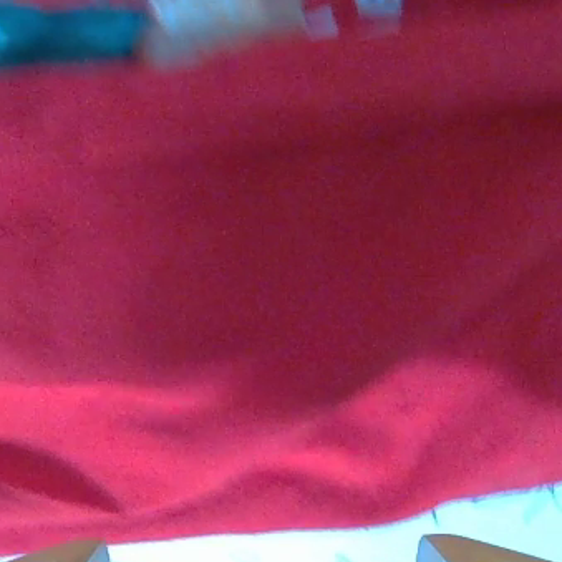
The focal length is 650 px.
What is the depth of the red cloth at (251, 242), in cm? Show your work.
Real size ≈ 9.6 cm
Endpoints: (236, 54), (275, 527)
Apparent size = √((275 - 236)² + (527 - 54)²) = 475 px
Distance = focal length × real size / apparent size = 650 × 9.6 / 475 = 13.1 cm
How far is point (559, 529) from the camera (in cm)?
14.3
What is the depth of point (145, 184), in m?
0.122
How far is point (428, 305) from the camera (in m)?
0.125
